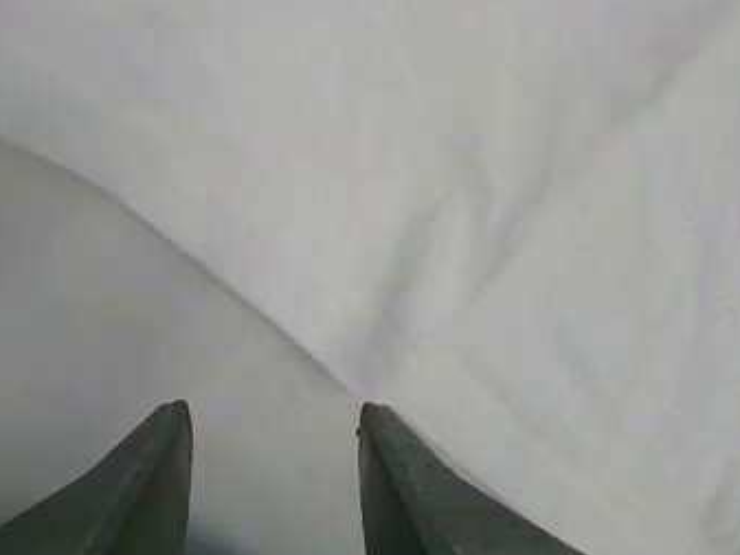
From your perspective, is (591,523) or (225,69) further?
(591,523)

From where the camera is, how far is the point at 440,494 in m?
0.101

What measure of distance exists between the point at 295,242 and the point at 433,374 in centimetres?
6.0

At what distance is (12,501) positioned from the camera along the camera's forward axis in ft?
0.812

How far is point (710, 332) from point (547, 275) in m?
0.059

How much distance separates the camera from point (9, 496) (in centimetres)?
24.7

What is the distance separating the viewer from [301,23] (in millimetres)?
202

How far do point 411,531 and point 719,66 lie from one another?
180mm

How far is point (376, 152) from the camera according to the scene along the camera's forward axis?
0.722 ft

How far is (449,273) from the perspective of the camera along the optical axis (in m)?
0.240

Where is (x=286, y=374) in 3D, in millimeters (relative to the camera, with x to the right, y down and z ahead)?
(-24, 28, 245)

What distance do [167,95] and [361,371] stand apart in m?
0.095

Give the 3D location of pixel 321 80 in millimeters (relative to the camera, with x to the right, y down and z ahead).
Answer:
(-12, -47, 209)

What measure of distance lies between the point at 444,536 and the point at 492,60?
152 millimetres

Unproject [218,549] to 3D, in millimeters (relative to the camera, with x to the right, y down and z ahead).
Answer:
(-49, 87, 270)

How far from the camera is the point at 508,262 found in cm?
24.2

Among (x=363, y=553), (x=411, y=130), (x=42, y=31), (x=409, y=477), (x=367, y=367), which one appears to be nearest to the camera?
(x=409, y=477)

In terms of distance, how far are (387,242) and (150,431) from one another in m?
0.118

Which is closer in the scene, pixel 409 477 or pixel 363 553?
pixel 409 477

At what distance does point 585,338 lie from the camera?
0.852 feet

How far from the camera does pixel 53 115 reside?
0.655 feet

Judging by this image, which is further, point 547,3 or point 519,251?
point 519,251

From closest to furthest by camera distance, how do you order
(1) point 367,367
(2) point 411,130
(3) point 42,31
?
(3) point 42,31 → (2) point 411,130 → (1) point 367,367
